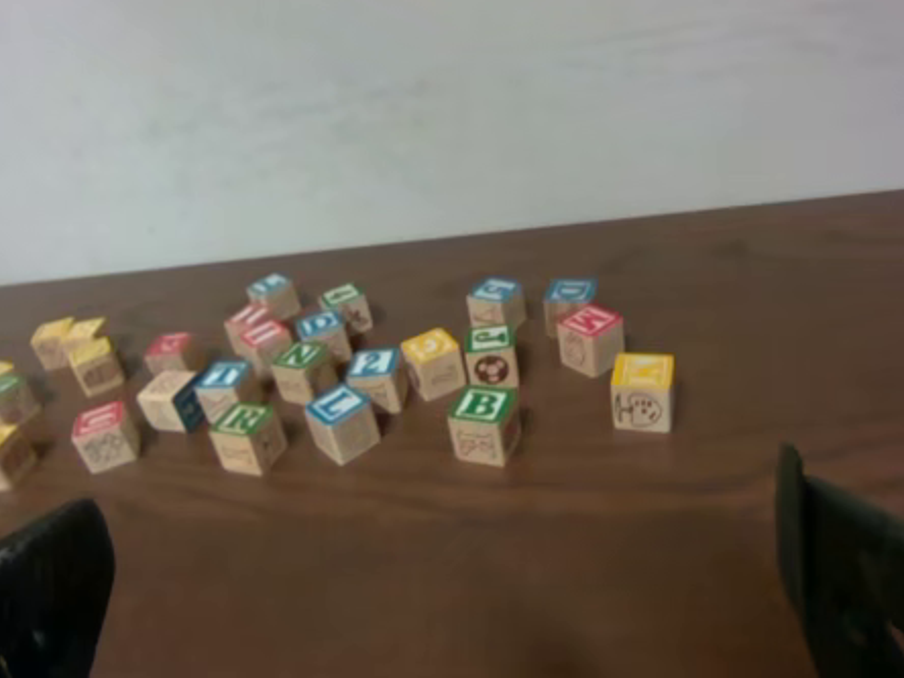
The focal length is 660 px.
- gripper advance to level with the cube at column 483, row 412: 22.7 centimeters
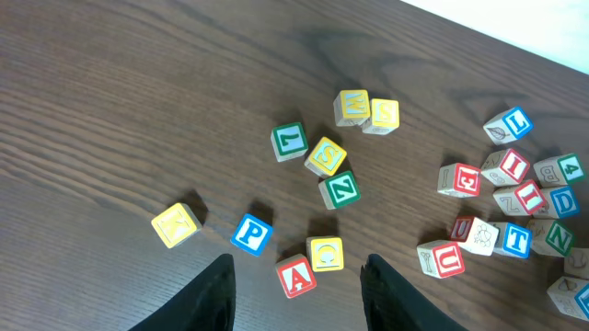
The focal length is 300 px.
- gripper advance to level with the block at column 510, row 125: 25.1 centimeters
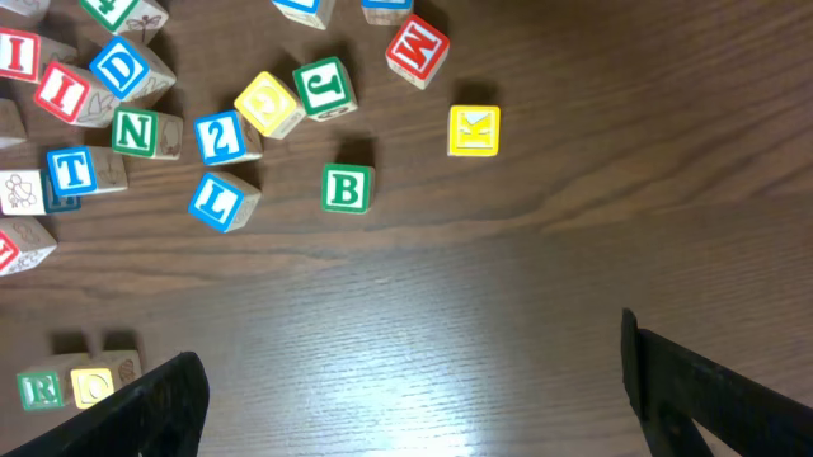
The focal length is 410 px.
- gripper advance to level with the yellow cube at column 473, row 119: 18.9 centimeters
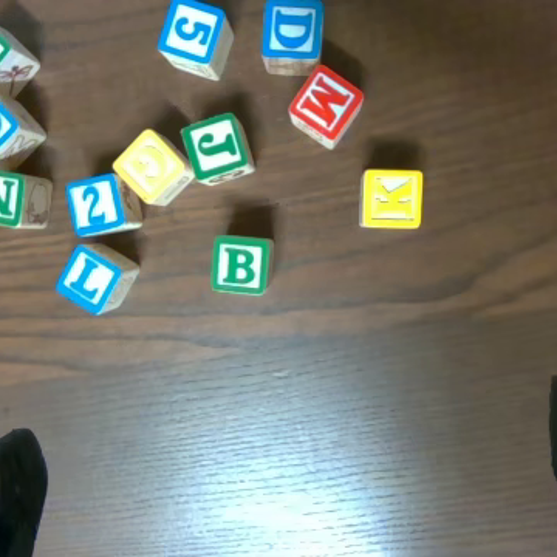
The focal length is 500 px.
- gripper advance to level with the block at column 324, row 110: 20.5 centimeters
